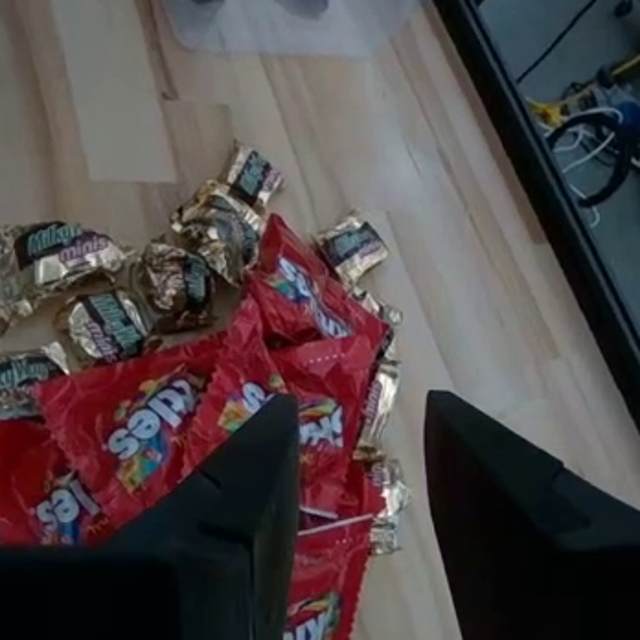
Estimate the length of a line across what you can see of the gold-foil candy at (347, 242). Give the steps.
Real span ≈ 2.8 cm
Endpoints: (335, 226), (369, 270)
Span in pixels = √((369 − 335)² + (270 − 226)²) = 56 px
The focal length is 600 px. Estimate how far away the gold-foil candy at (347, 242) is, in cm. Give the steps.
Depth = focal length × real span ÷ span in pixels = 600 × 2.8 ÷ 56 = 30.0 cm
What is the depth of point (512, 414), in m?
0.32
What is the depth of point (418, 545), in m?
0.26
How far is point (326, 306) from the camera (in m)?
0.26
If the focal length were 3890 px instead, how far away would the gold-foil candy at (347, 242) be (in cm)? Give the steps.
Depth = focal length × real span ÷ span in pixels = 3890 × 2.8 ÷ 56 = 194.5 cm
